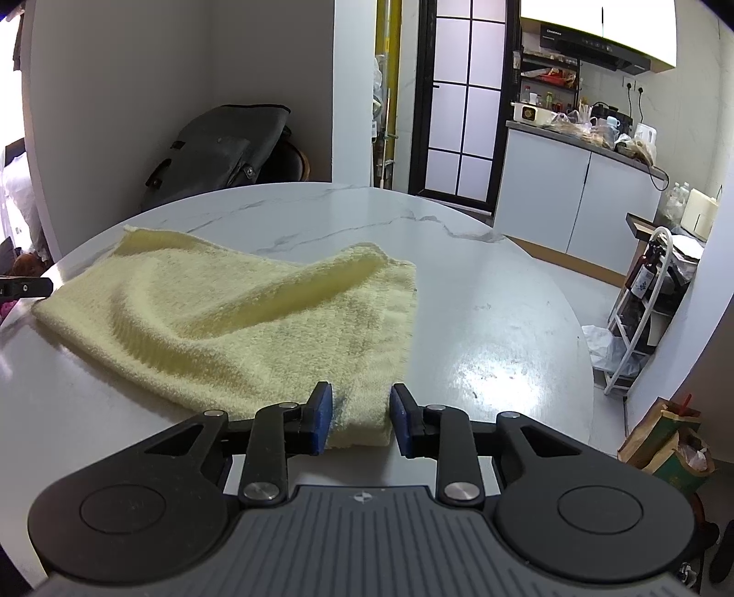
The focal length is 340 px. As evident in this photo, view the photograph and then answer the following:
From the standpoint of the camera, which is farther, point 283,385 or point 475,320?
point 475,320

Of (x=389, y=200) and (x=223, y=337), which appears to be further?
(x=389, y=200)

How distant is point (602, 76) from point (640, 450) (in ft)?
6.994

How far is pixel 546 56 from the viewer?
1459 millimetres

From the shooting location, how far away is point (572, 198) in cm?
154.9

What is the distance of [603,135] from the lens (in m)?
1.356

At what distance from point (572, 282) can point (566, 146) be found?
2.509 ft

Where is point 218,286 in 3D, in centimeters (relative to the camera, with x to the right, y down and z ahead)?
(-10.3, -1.7, 22.6)

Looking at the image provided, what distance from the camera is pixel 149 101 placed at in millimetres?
688

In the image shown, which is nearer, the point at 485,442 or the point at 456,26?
the point at 485,442

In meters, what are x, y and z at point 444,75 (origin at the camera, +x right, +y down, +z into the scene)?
(0.565, -1.660, 1.933)

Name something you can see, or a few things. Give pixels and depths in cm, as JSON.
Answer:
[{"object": "white rack", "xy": [642, 322], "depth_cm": 85.4}, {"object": "grey bag", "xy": [216, 147], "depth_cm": 71.2}, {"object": "round white marble table", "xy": [505, 322], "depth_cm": 23.3}, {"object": "pale yellow towel", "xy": [230, 312], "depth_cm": 19.0}]

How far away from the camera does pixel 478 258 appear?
31.2cm

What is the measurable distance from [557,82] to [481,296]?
218.8cm

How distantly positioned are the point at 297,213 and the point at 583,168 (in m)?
1.746

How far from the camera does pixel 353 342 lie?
17.9cm

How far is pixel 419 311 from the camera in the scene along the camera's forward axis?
0.239 m

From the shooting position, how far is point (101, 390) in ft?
0.507
